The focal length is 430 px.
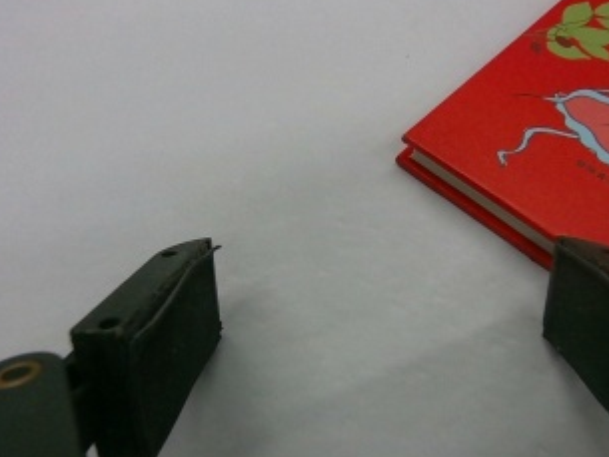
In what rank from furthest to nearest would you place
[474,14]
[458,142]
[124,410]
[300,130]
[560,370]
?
[474,14], [300,130], [458,142], [560,370], [124,410]

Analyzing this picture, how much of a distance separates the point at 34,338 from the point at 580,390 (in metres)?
0.126

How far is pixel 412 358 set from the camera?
0.318ft

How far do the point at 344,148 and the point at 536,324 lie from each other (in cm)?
7.1

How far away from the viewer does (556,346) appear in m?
0.092

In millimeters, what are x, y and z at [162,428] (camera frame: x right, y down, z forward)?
(-22, 31, 70)

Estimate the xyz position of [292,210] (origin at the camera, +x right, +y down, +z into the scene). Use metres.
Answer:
(-0.003, -0.005, 0.120)

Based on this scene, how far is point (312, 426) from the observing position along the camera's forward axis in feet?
0.304

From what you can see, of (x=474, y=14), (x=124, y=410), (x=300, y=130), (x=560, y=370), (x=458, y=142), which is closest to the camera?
(x=124, y=410)

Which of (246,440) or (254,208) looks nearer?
(246,440)

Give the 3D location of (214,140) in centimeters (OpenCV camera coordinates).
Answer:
(-2.7, -2.7, 13.6)

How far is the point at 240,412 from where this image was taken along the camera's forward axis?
0.096 m

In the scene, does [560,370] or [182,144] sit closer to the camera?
[560,370]

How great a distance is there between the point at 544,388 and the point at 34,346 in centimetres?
11.8

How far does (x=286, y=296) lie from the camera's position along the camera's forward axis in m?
0.108

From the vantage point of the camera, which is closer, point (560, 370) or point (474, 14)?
point (560, 370)

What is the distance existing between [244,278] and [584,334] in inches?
3.00

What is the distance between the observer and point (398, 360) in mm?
97

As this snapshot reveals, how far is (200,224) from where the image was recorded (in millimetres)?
121

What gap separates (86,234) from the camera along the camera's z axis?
12.3 cm

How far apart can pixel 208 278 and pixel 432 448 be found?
0.058 metres

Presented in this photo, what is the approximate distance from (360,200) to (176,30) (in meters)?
0.099

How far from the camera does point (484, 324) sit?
9.9 centimetres
